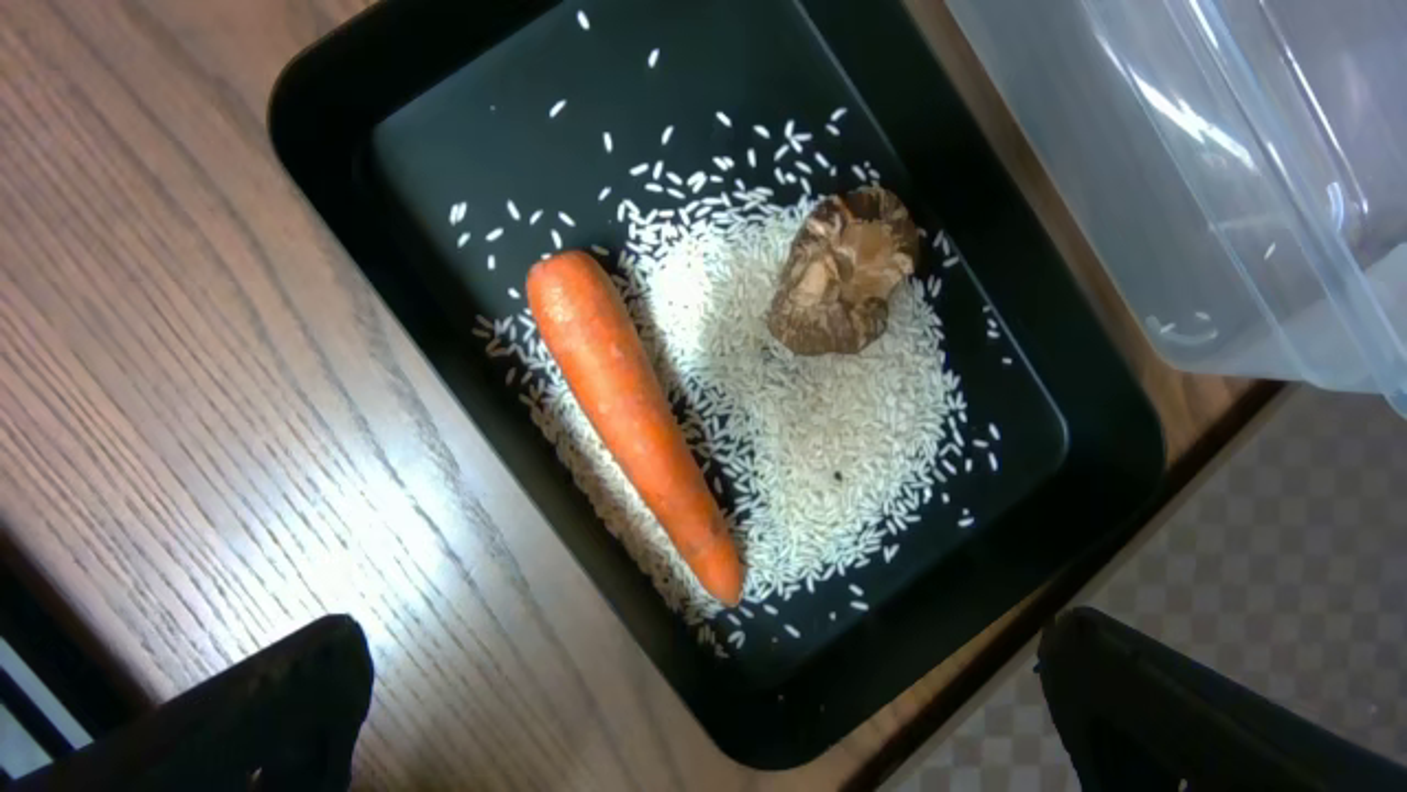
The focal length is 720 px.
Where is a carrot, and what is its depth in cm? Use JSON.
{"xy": [579, 309], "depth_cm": 22.7}
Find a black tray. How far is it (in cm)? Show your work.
Position in the image: (412, 128)
Edges: (498, 450), (961, 106)
Size in the image = √((961 − 498)² + (450 − 106)²) = 577 px
True size ≈ 19.5 cm
Depth = focal length × true size / size in the image = 720 × 19.5 / 577 = 24.3 cm
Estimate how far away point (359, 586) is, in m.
0.255
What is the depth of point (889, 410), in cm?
27.0
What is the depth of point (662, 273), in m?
0.257
